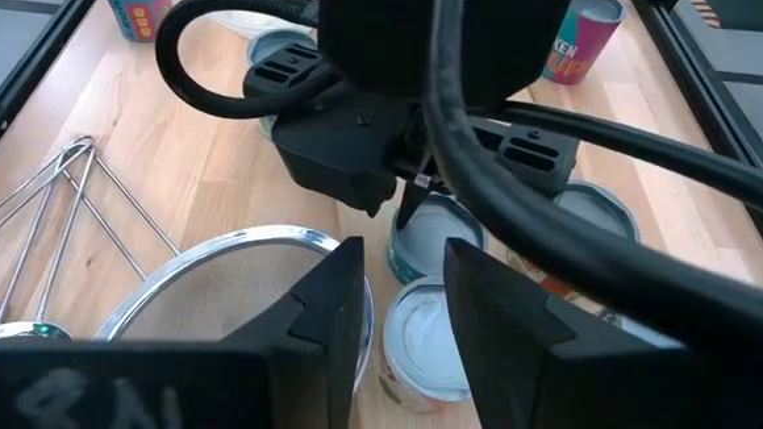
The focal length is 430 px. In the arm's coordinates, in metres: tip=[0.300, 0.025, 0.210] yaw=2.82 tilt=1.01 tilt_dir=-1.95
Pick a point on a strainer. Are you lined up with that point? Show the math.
Strainer: at (228, 278)
Where the gripper would land if it went straight down: (353, 417)
Error right in the picture ≈ -0.093 m
Error up in the picture ≈ 0.087 m
Picture right, in the arm's axes = (cos(yaw), sin(yaw)) = (cos(2.82), sin(2.82)) = (-0.949, 0.316)
Picture up, in the arm's axes = (-sin(yaw), cos(yaw)) = (-0.316, -0.949)
Move = error right × picture right + error up × picture up = -0.093 × (-0.949, 0.316) + 0.087 × (-0.316, -0.949) = (0.061, -0.112) m
Target = tip + move = (0.300, 0.025) + (0.061, -0.112) = (0.361, -0.087) m
Length of the move = √(0.061² + (-0.112)²) = 0.128 m
Lined up (within 0.02 m)? 0.128 ≥ 0.02, so no
